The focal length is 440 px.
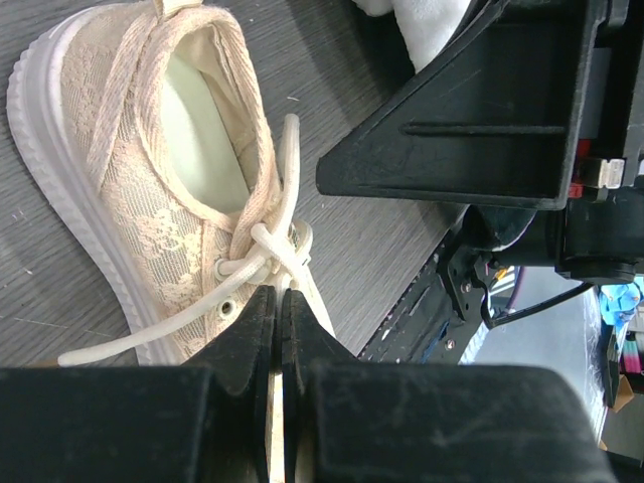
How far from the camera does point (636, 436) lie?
4.080 metres

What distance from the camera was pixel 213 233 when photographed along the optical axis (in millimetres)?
154

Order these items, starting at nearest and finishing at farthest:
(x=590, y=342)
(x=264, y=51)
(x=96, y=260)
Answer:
(x=96, y=260), (x=264, y=51), (x=590, y=342)

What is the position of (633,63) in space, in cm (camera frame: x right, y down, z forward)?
(8.9, -5.1, 13.3)

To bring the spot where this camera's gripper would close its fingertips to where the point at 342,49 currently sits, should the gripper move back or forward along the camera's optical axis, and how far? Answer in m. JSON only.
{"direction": "forward", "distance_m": 0.160}

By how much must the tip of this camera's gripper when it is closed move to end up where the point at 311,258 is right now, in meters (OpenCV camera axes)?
(0.008, -0.008, 0.134)

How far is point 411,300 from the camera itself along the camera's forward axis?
36.6cm

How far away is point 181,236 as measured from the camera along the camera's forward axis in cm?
14.5

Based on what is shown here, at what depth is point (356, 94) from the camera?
1.047 ft

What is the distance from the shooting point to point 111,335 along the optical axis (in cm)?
18.6

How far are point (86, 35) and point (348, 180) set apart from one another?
0.098 meters

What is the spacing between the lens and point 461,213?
1.438 ft

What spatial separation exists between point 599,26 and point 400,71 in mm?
242

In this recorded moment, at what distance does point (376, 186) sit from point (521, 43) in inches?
2.41

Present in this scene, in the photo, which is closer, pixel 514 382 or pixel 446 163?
pixel 514 382

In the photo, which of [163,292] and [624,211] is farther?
[624,211]

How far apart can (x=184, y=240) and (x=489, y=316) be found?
0.382m

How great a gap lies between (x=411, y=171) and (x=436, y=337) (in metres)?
0.273

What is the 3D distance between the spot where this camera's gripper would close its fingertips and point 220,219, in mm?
35

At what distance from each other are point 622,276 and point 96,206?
38.2 centimetres

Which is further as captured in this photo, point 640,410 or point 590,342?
point 640,410

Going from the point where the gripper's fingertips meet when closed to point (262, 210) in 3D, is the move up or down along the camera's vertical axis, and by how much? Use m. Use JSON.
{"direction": "up", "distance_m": 0.030}

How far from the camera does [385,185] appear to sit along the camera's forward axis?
0.503 feet

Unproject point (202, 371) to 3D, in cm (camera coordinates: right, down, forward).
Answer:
(-1.0, 1.1, 3.5)

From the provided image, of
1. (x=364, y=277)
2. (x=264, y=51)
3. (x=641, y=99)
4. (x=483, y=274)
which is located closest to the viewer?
(x=641, y=99)

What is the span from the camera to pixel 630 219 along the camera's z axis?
0.353 m

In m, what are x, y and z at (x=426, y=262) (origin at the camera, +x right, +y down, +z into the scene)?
(0.090, 0.018, 0.390)
